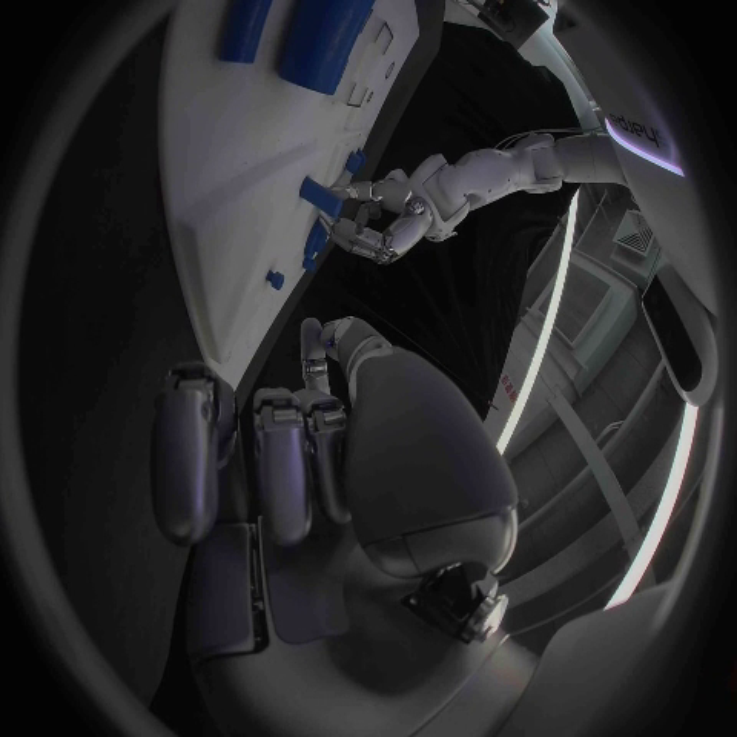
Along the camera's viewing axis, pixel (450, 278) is 92.5 centimetres out.
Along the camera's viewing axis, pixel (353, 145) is 23.6 centimetres out.
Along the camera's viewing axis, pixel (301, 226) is 21.4 centimetres out.
